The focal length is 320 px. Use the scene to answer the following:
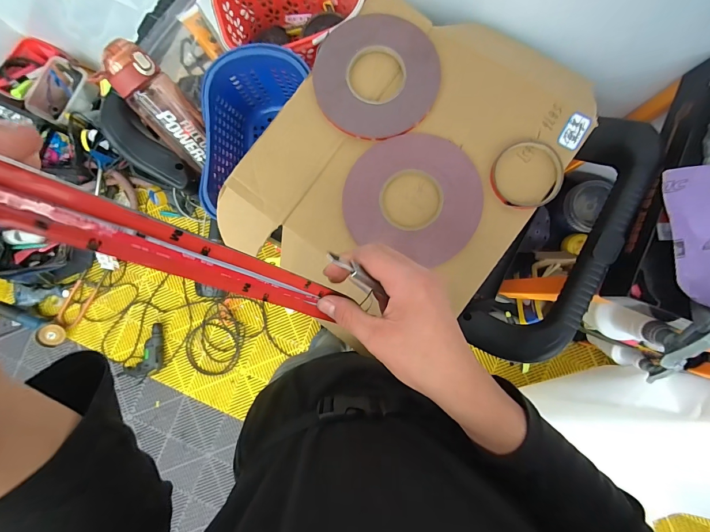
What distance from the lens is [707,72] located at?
414 mm

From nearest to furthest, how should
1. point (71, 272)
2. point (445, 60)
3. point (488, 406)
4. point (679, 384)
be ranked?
point (488, 406) → point (445, 60) → point (679, 384) → point (71, 272)

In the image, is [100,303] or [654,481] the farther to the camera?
[100,303]

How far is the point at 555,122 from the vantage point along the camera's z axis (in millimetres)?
426

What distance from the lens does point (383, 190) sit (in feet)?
1.436

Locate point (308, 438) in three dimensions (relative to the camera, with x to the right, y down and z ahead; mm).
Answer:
(-40, 150, 283)

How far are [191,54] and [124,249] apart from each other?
520 millimetres

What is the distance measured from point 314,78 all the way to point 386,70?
0.324ft

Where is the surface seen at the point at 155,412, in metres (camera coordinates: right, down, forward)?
(-0.894, 0.658, 1.458)

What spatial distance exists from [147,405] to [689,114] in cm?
190.1

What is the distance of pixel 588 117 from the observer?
0.421 m

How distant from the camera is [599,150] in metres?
0.471

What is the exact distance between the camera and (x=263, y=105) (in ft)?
1.846

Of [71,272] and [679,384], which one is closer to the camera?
[679,384]

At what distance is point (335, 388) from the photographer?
363mm

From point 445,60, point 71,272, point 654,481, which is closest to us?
point 445,60

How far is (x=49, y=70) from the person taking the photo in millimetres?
1354

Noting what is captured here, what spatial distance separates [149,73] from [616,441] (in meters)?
1.652

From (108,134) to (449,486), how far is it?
2.022 ft

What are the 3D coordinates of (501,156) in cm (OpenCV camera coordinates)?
(19.5, -14.5, 43.2)

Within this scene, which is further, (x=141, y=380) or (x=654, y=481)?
(x=141, y=380)

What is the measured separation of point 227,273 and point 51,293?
1786mm

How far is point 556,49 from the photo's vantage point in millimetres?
563
